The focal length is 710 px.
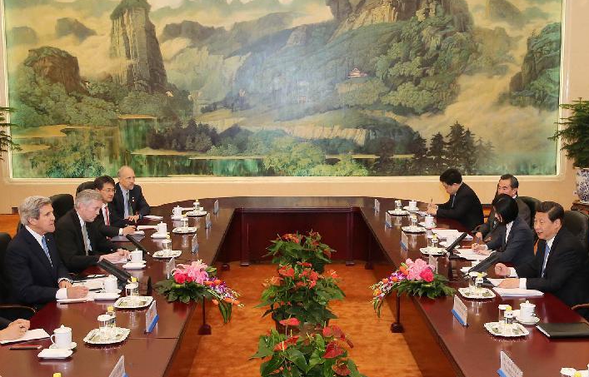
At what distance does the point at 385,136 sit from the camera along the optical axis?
10359mm

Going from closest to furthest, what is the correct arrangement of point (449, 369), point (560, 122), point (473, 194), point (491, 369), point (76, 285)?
point (491, 369)
point (449, 369)
point (76, 285)
point (473, 194)
point (560, 122)

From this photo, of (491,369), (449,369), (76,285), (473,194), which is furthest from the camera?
(473,194)

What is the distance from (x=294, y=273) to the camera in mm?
4750

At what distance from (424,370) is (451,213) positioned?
258 centimetres

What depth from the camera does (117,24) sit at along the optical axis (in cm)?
1025

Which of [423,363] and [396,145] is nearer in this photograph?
[423,363]

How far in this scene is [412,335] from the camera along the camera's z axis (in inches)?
176

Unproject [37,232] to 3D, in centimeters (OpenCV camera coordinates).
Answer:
(-151, 26, 425)

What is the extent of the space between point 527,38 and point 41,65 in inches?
275

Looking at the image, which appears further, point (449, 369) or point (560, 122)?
point (560, 122)

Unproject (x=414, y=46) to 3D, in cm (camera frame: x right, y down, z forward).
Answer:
(173, -205, 1025)

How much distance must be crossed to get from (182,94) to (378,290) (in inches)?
274

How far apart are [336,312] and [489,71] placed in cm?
579

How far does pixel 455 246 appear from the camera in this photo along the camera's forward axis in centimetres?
478

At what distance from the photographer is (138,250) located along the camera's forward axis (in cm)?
480

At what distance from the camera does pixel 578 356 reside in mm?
2871

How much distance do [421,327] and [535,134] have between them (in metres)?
7.16

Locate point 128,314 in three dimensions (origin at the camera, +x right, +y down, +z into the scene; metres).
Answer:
(-0.81, 0.62, 3.50)

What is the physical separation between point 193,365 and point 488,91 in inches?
280

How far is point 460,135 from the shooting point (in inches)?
408

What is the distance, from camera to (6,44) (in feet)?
33.7
